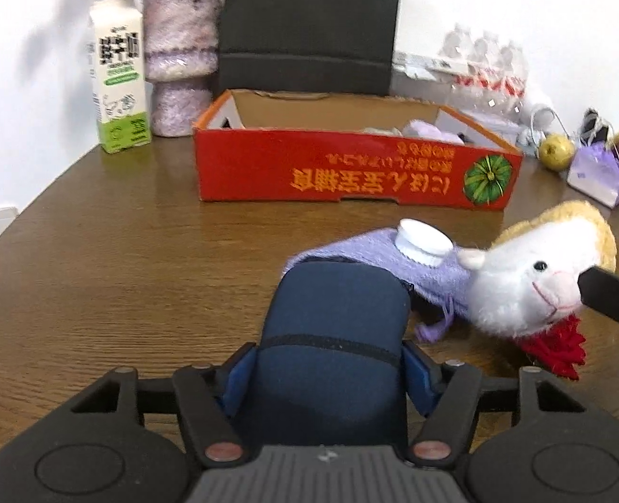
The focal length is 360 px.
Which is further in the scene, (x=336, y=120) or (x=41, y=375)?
(x=336, y=120)

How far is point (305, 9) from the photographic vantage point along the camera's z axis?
0.419 m

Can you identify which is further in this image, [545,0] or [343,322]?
[545,0]

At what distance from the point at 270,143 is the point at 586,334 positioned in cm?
29.8

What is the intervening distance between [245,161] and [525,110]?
586 mm

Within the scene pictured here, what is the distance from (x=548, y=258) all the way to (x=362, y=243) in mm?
123

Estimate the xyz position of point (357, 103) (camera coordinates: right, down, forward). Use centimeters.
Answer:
(6.9, -22.0, 49.1)

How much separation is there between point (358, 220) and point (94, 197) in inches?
11.11

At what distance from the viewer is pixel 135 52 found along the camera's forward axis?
1.319 feet

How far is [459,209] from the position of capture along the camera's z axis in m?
0.343

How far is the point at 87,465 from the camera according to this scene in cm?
4.7

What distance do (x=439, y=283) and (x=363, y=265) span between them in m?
0.068

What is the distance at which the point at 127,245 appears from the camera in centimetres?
26.3

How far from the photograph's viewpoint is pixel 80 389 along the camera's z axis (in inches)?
5.96

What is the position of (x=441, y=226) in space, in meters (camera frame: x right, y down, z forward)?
(0.122, -0.024, 0.312)

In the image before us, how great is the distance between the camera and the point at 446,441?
0.197ft

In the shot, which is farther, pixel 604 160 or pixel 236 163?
pixel 604 160

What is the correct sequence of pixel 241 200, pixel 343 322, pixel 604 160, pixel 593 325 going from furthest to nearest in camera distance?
pixel 604 160 → pixel 241 200 → pixel 593 325 → pixel 343 322

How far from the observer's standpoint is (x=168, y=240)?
27.1 cm

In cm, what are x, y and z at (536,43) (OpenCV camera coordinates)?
(46.4, -43.9, 53.0)

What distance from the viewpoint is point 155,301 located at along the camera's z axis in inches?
8.38

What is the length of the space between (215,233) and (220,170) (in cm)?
6.2

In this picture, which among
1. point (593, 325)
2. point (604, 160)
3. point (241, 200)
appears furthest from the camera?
point (604, 160)
